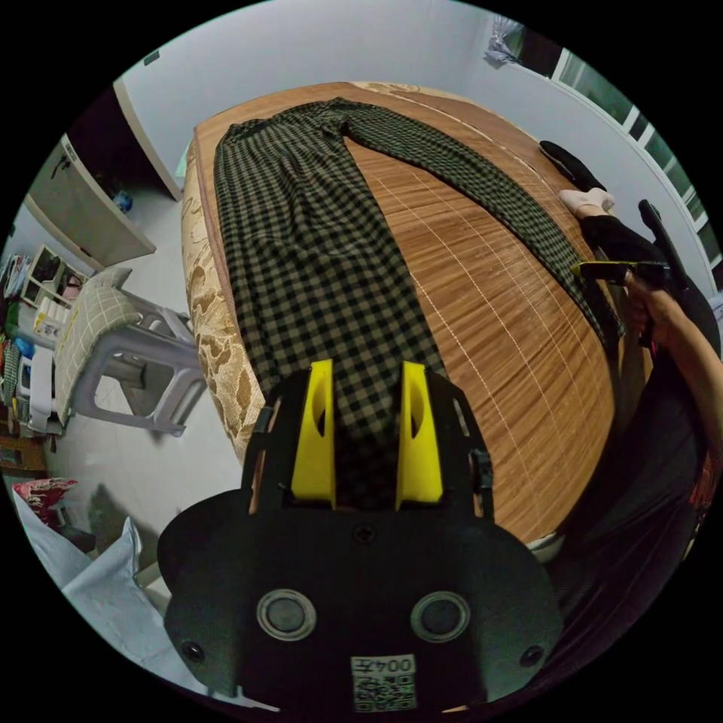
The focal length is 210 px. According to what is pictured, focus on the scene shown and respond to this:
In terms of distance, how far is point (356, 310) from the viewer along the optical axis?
0.746 feet

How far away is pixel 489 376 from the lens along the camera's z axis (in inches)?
9.16

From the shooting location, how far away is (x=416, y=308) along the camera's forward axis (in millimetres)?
236

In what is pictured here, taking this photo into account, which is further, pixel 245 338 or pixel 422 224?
pixel 422 224

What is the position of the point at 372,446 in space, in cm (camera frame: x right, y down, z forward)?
(0.7, 7.8, 20.1)

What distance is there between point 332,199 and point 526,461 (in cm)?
46.6

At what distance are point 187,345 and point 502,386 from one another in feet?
3.17

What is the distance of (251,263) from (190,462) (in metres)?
1.07

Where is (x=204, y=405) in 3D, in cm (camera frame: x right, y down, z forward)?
(-75.8, 17.6, 82.0)

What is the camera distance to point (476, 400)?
0.23m

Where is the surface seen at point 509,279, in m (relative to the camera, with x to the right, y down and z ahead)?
(0.221, -0.136, 0.266)

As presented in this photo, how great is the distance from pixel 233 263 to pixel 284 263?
0.08 m

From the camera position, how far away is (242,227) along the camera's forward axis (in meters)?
0.24

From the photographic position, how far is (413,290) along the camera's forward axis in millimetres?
239

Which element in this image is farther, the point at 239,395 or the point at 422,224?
the point at 422,224

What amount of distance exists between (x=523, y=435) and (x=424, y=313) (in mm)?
204

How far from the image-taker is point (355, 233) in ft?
0.83

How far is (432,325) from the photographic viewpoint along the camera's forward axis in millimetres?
238

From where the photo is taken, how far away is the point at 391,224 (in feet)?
0.87

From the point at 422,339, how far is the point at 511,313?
0.15 meters
